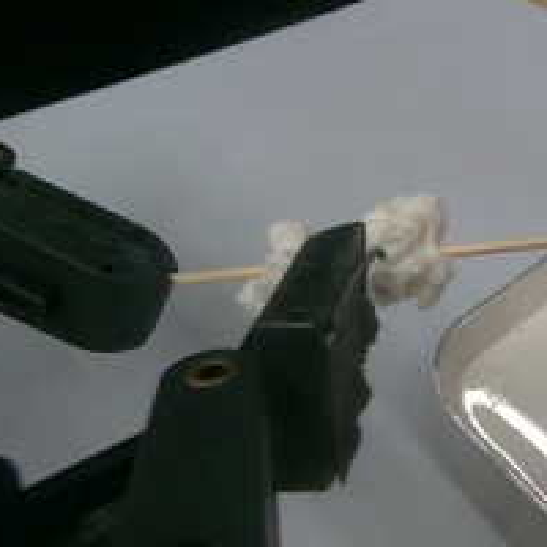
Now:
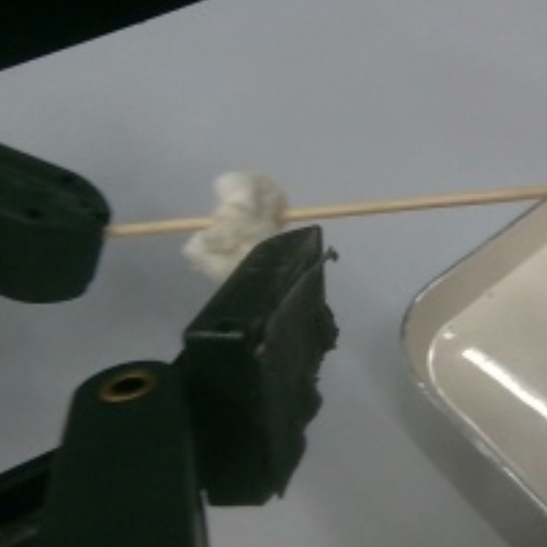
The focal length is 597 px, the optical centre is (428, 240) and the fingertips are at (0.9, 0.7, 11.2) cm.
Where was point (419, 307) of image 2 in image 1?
[453, 342]
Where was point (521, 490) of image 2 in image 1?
out of view
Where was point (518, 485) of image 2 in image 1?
[545, 511]
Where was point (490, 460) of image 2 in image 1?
[520, 488]
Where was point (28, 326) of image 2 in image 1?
[82, 370]
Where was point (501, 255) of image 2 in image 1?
[530, 293]
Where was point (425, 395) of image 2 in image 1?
[459, 427]
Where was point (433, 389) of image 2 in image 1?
[466, 419]
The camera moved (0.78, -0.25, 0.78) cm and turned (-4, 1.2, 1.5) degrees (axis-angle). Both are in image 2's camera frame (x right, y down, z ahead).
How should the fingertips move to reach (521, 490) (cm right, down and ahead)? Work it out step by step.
In image 1: out of view, so can't triangulate
Depth by eye ≈ 17.1 cm
Right of the camera = (x - centre x) × depth / focal length = (521 - 428) × 17.1 / 597 = 2.7 cm
Down from the camera = (y - centre y) × depth / focal length = (490 - 240) × 17.1 / 597 = 7.2 cm
From the fingertips = (right, down, depth) - fingertips = (2.7, 7.2, 17.1) - (0.9, 0.7, 11.2) = (1.8, 6.5, 5.9) cm
Between the fingers? no
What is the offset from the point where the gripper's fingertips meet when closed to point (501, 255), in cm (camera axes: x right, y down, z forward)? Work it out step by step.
In image 1: (530, 293)
Lens distortion: small
With the camera's turn undone = (530, 293) rotated by (4, -1.2, -1.5) degrees = (518, 249)
Parallax in x = 518 - 501 = 17 px
Pixels from centre = 518 - 428 = 90 px
Depth = (focal length × move right - pixels from centre × move ahead) / parallax = (597 × 0.78 - 90 × 0.78) / 17 = (465.66 - 70.2) / 17 = 395.46 / 17 = 23.3 cm
Right of the camera = (x - centre x) × depth / focal length = (501 - 428) × 23.3 / 597 = 2.8 cm
Down from the camera = (y - centre y) × depth / focal length = (255 - 240) × 23.3 / 597 = 0.6 cm
From the fingertips = (right, down, depth) - fingertips = (2.8, 0.6, 23.3) - (0.9, 0.7, 11.2) = (1.9, -0.1, 12.1) cm
Between the fingers? no
